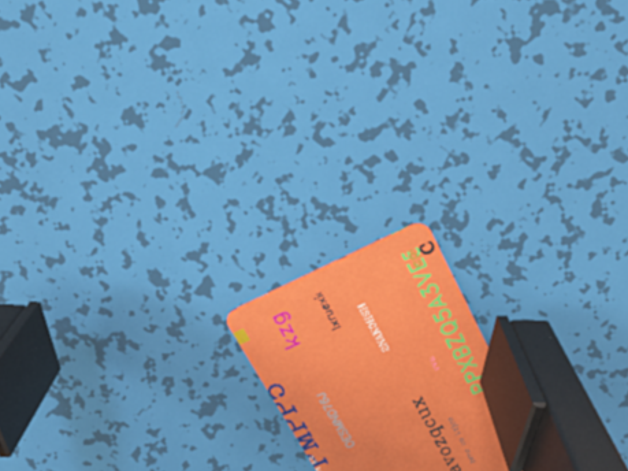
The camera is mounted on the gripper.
- Move the end effector until it points at the card — how far in each direction, sideways and vertical?
A) 1 inch to the right, 1 inch up
B) 1 inch to the left, 1 inch up
C) 1 inch to the right, 1 inch down
D) 1 inch to the left, 1 inch down
- C
- What tool-frame translation puts the tip on the spot at 174,189?
A) 1 inch to the left, 1 inch up, 1 inch forward
B) 1 inch to the right, 1 inch up, 1 inch forward
C) 1 inch to the left, 1 inch down, 1 inch forward
D) 1 inch to the right, 1 inch down, 1 inch forward
- A
- Would you say the spot at 185,248 is left or right of the gripper?
A) right
B) left
- B
